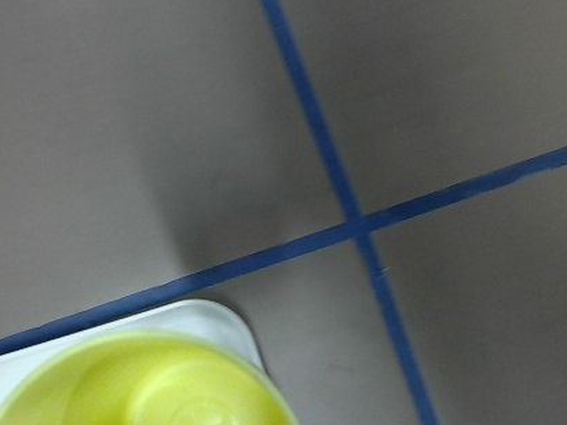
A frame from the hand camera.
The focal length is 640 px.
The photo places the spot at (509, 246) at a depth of 37.8 centimeters.
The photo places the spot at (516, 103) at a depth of 38.0 centimeters.
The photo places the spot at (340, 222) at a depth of 37.2 centimeters.
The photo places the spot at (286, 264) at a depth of 37.0 centimeters.
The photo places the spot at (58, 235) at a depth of 36.2 centimeters.
